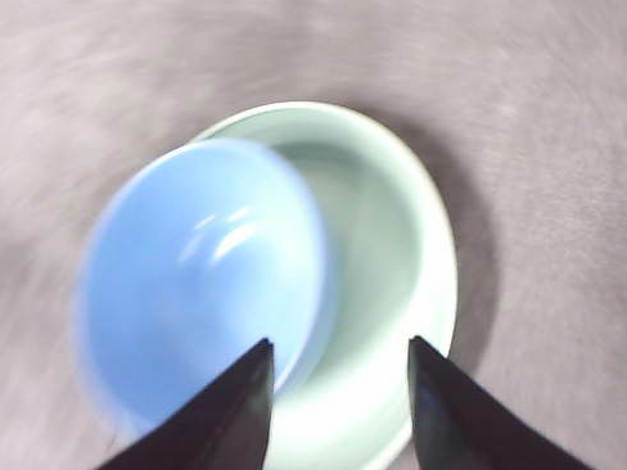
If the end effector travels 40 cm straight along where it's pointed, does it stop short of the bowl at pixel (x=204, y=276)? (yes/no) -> no
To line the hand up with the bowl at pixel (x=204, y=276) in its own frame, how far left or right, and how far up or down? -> left: 7.1 cm; down: 6.9 cm
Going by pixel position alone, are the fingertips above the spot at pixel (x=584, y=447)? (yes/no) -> yes
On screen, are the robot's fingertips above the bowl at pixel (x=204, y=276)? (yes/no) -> no
